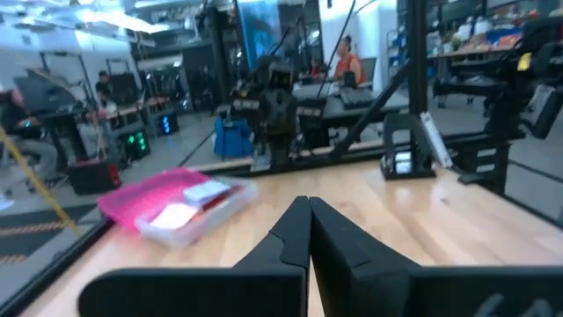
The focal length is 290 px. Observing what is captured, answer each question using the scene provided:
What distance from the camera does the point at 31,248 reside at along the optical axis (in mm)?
2318

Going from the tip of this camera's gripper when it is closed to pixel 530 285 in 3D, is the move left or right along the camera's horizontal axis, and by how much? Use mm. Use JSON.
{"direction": "right", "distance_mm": 21}

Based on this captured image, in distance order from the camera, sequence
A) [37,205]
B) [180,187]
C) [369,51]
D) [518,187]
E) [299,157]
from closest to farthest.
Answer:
[180,187] → [299,157] → [518,187] → [37,205] → [369,51]

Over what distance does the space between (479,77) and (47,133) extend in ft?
14.737

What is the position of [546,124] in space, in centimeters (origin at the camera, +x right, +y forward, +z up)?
(60.6, 64.9, 8.4)

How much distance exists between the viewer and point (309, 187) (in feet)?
2.060

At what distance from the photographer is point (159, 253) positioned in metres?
0.462

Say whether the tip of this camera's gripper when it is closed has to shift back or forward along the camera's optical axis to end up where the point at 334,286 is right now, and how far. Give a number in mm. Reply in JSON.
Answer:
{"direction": "back", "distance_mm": 39}

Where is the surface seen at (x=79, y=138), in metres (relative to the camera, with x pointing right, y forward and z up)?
(-2.728, 3.769, 0.301)

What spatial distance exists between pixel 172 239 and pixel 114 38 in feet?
17.096

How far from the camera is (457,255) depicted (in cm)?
35.7

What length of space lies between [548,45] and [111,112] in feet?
15.991

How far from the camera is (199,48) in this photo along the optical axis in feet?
15.813

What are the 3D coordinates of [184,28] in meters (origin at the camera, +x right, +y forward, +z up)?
(-1.667, 4.744, 2.221)

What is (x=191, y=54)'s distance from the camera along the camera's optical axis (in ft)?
15.779

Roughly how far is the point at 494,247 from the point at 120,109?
5014 millimetres

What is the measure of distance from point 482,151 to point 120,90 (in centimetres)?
495.1

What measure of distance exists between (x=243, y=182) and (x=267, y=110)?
0.581 ft

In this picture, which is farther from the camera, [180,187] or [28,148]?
[28,148]

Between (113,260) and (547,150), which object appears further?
(547,150)

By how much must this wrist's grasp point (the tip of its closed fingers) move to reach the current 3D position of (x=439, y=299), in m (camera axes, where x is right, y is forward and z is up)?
(0.010, -0.073, 0.001)

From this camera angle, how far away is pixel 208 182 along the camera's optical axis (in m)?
0.614

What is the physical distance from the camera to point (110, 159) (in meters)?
3.379

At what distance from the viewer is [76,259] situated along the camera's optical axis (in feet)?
1.546

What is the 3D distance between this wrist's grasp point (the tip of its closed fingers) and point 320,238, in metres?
0.027

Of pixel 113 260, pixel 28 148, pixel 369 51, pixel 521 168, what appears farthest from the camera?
pixel 369 51
